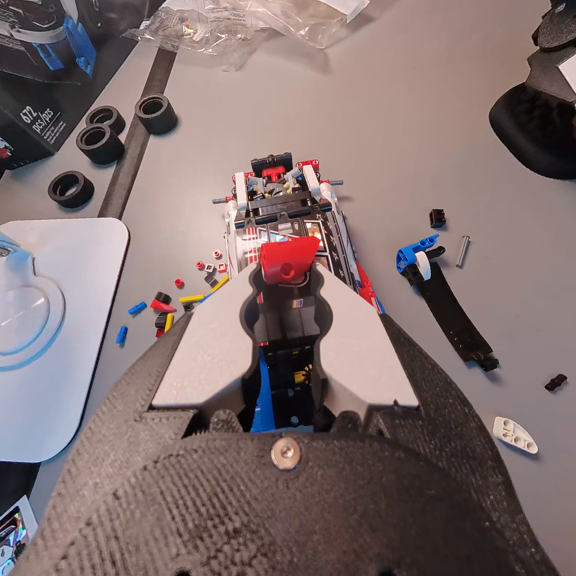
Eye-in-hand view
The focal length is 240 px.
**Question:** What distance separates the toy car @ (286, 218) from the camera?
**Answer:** 17.5cm or so.

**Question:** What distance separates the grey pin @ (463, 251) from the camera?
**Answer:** 22.1cm or so.

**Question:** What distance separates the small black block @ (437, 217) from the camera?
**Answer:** 23.1cm or so.

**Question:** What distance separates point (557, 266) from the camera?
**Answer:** 21.5cm or so.

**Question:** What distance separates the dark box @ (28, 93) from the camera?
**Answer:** 27.1cm or so.

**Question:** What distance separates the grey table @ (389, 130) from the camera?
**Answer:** 28.1cm or so.

